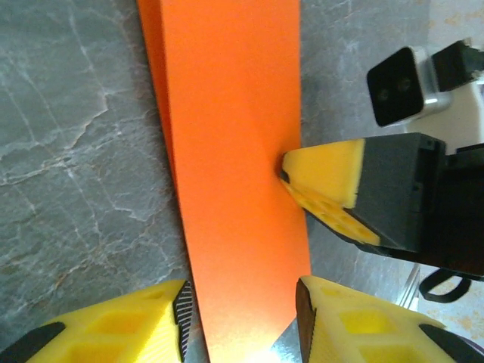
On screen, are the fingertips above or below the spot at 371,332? above
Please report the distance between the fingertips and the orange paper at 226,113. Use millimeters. 70 millimeters
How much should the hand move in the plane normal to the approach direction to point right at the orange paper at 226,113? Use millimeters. left: 7 millimeters and up: 44 millimeters
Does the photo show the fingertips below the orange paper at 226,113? yes
